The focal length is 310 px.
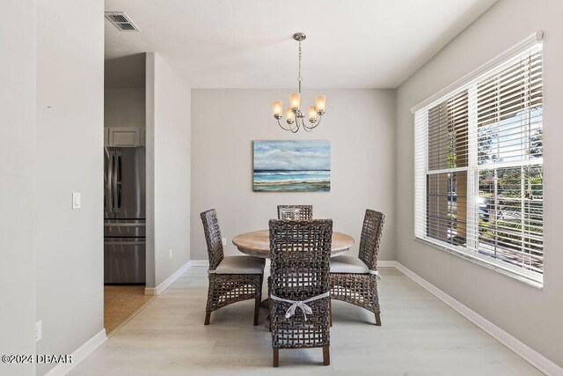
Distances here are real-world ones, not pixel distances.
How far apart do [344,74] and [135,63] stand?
2.67 m

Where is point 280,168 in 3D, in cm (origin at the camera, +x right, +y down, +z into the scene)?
(-2, -30, 473)

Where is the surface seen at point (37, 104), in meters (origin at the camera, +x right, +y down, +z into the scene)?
(-1.40, -0.48, 1.78)

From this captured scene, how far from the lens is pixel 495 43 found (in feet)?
8.27

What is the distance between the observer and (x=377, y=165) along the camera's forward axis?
4.76m

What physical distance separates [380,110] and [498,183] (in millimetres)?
2529

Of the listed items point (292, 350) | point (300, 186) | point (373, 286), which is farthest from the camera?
point (300, 186)

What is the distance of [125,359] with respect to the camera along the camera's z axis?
2.17 meters

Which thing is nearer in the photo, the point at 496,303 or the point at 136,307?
the point at 496,303

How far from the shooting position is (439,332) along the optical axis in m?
2.55

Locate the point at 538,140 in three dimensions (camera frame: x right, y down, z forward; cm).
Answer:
(177, -33, 213)

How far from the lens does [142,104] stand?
186 inches

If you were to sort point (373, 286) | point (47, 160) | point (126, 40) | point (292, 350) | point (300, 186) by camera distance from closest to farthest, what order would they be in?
point (47, 160)
point (292, 350)
point (373, 286)
point (126, 40)
point (300, 186)

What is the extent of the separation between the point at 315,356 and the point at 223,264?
1.09 metres

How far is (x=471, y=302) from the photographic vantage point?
2.80 metres

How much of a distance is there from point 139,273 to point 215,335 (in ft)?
6.06

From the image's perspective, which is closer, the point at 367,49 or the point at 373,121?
the point at 367,49

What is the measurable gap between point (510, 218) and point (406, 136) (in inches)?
86.5

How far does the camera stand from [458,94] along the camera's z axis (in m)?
3.10

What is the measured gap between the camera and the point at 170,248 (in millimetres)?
3949

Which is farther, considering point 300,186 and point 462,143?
point 300,186

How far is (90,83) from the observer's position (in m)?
2.31

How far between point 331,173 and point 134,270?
9.90 feet
